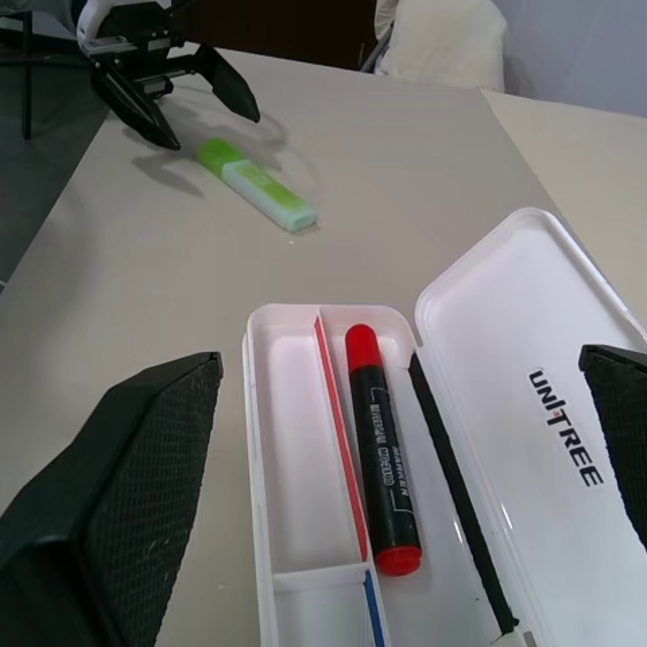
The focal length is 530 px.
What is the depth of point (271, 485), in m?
0.23
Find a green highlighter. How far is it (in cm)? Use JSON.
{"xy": [223, 158], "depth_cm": 38.8}
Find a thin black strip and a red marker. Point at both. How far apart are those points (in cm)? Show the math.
Thin black strip: pixel (507, 620), depth ≈ 19.6 cm
Red marker: pixel (392, 531), depth ≈ 19.5 cm
Difference across the image ≈ 5.5 cm
Depth difference = 19.6 - 19.5 = 0.1 cm
Total distance = sqrt(difference across the image^2 + depth difference^2) = sqrt(5.5^2 + 0.1^2) = 5.5 cm
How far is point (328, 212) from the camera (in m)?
0.39
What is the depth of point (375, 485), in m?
0.21
